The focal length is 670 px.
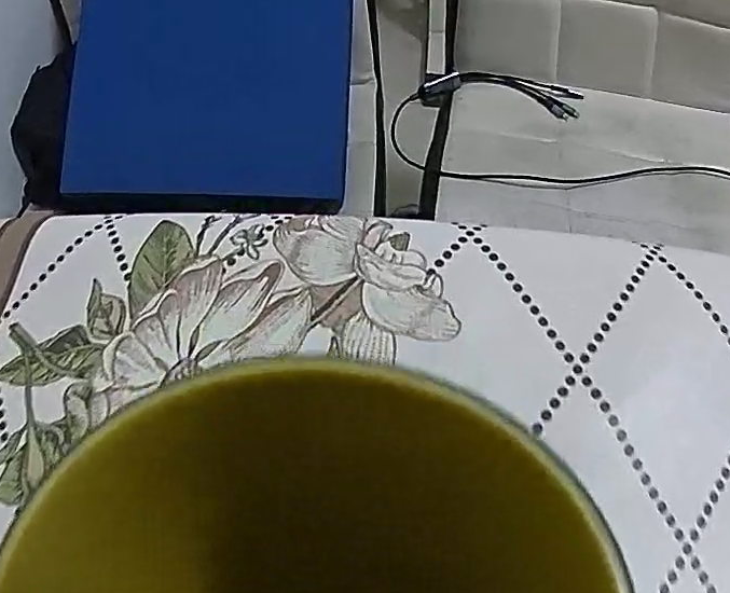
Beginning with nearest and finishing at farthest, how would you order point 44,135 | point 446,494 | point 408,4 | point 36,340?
1. point 446,494
2. point 36,340
3. point 44,135
4. point 408,4

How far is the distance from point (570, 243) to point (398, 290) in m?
0.063

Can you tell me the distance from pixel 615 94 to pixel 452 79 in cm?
21.3

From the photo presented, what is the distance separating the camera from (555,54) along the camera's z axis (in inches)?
30.34

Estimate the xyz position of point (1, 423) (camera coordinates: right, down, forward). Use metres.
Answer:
(-0.115, 0.038, 0.185)

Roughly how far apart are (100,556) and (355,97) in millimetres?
707

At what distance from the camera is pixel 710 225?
648mm

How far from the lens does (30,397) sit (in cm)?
19.1

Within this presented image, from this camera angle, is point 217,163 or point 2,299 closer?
point 2,299

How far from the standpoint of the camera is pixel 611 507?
16.5 cm

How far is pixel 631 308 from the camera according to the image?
0.667 feet

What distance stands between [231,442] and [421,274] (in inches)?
5.59

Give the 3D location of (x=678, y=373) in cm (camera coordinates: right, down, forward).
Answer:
(9.8, 2.1, 18.9)

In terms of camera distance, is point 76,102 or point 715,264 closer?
point 715,264

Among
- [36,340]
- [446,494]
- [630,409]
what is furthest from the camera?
[36,340]

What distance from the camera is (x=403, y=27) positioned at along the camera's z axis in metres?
1.704

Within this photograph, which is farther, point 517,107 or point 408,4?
point 408,4

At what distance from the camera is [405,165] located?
0.725 m

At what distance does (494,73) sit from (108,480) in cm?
80.7

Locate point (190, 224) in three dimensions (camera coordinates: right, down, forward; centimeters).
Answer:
(-6.2, -2.7, 23.3)

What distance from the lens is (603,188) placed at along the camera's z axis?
678 millimetres

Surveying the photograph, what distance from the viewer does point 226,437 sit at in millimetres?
79
